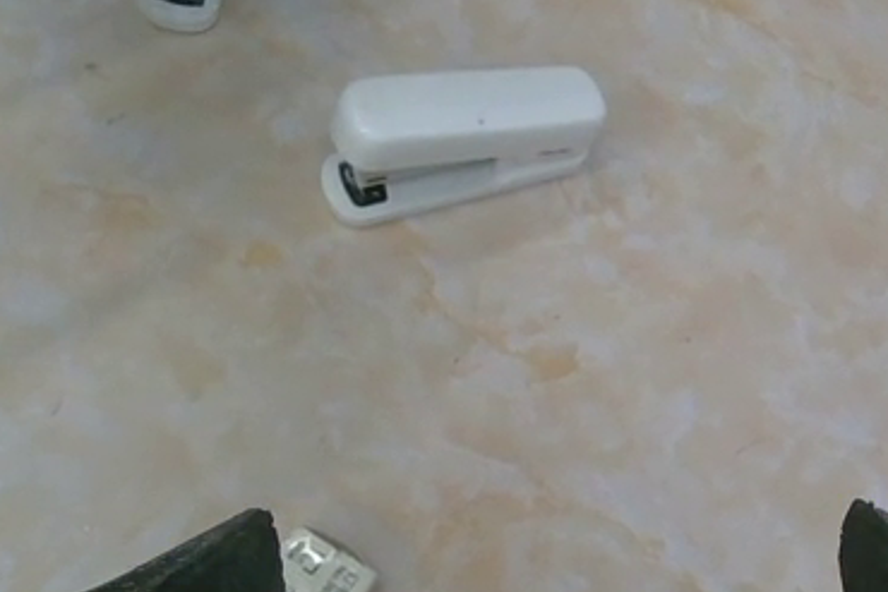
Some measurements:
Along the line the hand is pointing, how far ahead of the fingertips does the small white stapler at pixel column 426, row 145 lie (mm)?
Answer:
188 mm
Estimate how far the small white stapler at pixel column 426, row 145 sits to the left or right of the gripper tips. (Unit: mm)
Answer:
50 mm to the left
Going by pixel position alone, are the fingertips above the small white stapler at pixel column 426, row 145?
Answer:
no
